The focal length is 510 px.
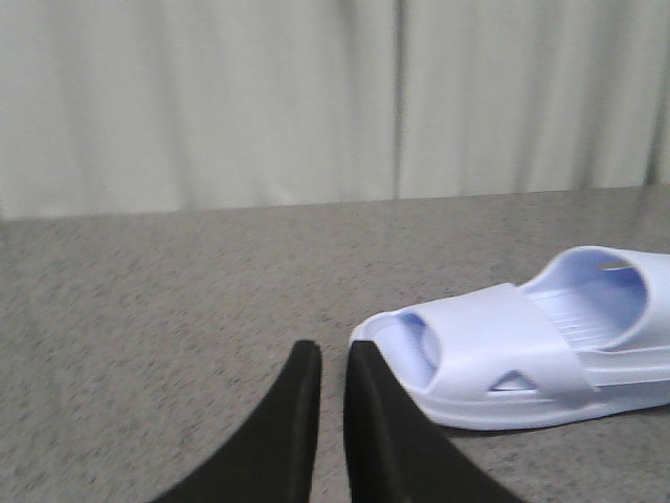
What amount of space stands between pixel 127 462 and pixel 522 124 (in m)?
0.59

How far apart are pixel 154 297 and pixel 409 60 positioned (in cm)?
37.3

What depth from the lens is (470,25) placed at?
1.937 feet

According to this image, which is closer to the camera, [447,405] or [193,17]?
[447,405]

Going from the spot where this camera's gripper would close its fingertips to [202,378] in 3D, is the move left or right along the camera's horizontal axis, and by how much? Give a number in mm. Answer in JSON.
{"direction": "left", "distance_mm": 88}

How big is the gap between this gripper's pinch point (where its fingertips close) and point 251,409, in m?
0.23

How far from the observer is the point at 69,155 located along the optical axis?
20.85 inches

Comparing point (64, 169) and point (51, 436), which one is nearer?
point (51, 436)

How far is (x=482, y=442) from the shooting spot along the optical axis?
1.014 feet

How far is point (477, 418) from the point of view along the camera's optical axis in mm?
299

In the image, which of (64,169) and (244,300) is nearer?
(244,300)

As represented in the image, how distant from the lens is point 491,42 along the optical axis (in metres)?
0.61

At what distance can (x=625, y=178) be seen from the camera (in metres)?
0.75

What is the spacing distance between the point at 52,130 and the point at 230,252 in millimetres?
213

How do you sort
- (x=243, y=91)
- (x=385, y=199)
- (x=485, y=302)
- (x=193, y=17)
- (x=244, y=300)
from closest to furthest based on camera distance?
(x=485, y=302)
(x=244, y=300)
(x=193, y=17)
(x=243, y=91)
(x=385, y=199)

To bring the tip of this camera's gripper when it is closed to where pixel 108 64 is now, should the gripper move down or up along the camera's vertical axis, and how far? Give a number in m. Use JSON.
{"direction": "up", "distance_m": 0.194}

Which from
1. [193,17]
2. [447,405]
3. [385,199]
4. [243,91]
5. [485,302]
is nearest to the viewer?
[447,405]

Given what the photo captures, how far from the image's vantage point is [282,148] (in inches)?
23.34

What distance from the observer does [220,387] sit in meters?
0.34

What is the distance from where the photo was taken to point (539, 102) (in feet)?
2.17

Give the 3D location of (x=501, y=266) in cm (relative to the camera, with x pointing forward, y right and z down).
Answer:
(50.9, 16.3, 3.5)

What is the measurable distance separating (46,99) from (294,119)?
0.802 ft

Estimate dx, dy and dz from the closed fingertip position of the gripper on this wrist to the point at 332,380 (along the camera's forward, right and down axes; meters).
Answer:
(0.232, -0.002, 0.068)

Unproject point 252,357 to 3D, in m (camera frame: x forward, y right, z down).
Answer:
(0.366, -0.059, 0.090)

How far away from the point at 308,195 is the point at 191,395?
1.101ft

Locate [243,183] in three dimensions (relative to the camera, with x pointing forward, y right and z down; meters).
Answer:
(0.604, -0.108, -0.055)

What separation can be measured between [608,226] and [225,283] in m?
0.45
